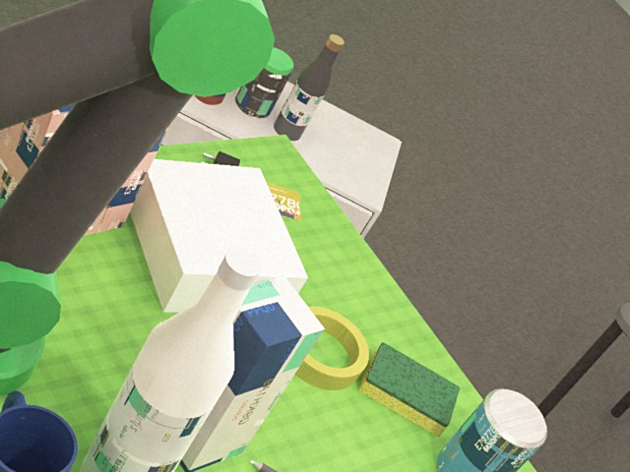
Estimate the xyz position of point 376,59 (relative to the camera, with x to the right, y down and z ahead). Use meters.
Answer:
(0.191, -0.548, 3.645)

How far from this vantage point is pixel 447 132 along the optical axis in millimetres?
3519

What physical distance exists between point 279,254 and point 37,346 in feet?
1.010

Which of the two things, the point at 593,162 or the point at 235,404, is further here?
the point at 593,162

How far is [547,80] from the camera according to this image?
13.305 feet

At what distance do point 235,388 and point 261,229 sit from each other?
1.028 ft

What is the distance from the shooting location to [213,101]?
2269mm

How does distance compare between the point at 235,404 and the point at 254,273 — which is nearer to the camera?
the point at 254,273

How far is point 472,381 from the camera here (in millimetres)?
2766

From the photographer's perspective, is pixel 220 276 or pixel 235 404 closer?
pixel 220 276

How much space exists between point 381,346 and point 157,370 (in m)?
0.435

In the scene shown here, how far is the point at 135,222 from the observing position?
1.325 meters

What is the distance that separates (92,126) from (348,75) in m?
2.631

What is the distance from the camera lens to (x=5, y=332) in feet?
3.382

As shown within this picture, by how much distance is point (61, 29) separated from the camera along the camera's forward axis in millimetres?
849

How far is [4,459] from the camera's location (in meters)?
1.020

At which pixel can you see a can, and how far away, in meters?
(495, 436), 1.186 meters

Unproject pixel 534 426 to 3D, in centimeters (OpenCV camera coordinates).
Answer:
(22.5, 19.5, 120.6)

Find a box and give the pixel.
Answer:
(205, 225)
